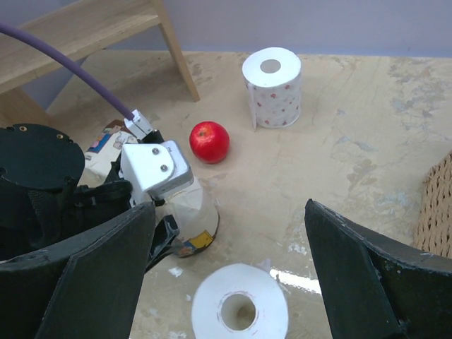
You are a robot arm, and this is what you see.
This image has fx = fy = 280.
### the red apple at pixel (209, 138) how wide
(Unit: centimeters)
7.4 centimeters

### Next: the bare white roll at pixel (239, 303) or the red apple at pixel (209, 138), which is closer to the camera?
The bare white roll

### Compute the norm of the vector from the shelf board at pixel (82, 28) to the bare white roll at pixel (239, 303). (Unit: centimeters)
54.4 centimeters

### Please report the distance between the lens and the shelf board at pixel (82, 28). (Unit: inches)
20.1 inches

